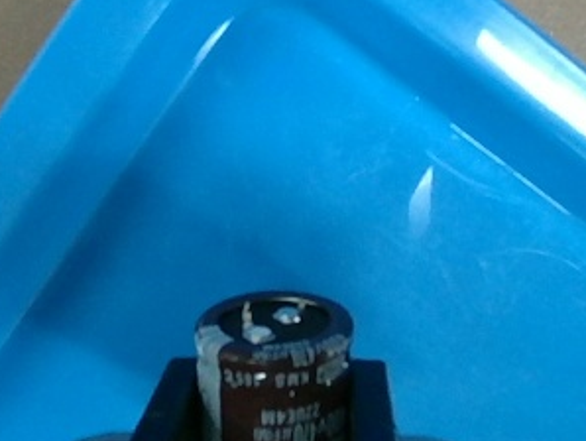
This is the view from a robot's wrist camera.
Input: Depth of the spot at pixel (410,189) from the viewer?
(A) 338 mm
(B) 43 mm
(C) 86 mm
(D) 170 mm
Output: D
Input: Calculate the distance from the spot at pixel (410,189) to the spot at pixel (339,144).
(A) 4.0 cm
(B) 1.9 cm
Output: B
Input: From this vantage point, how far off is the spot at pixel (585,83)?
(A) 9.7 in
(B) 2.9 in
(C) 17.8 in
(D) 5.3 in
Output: D
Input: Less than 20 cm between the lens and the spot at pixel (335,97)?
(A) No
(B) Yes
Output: B
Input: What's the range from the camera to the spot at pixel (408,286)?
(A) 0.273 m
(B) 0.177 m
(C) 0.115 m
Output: B
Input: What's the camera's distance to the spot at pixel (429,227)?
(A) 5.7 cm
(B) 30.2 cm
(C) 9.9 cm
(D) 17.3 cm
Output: D
